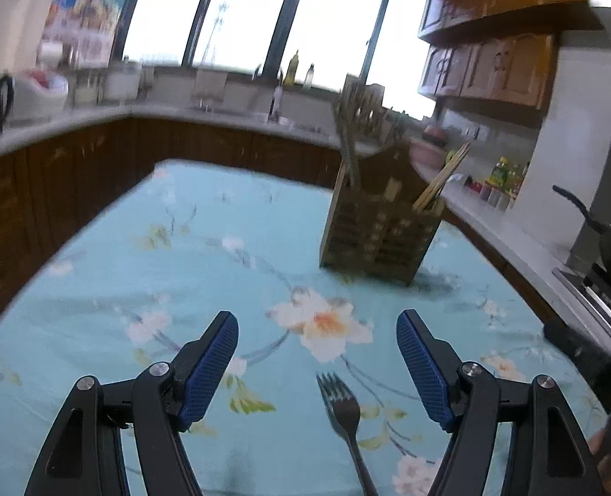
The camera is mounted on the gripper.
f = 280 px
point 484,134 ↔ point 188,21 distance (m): 2.19
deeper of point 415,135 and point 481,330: point 415,135
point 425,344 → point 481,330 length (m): 0.33
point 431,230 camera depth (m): 0.35
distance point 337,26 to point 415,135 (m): 1.00
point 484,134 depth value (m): 1.32
